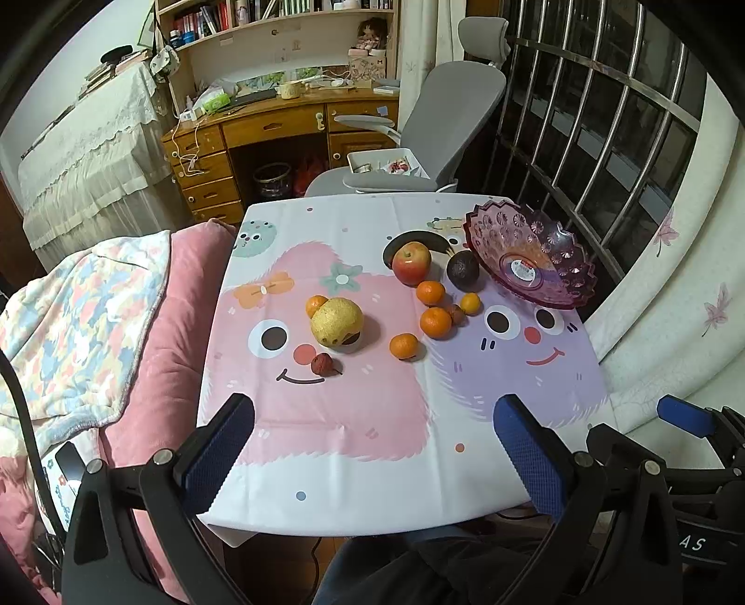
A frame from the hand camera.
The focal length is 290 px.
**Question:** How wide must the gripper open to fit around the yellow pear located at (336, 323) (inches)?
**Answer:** I'd put it at 2.8 in.

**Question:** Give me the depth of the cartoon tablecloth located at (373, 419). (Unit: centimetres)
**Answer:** Maybe 35.7 cm.

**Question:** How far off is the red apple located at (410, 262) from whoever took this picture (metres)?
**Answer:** The depth is 0.440 m.

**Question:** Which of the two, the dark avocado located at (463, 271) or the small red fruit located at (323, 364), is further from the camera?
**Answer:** The dark avocado is further away.

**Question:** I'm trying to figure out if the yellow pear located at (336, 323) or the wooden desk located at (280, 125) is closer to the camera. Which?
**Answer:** the yellow pear

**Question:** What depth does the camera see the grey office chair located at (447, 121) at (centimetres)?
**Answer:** Its depth is about 67.6 cm.

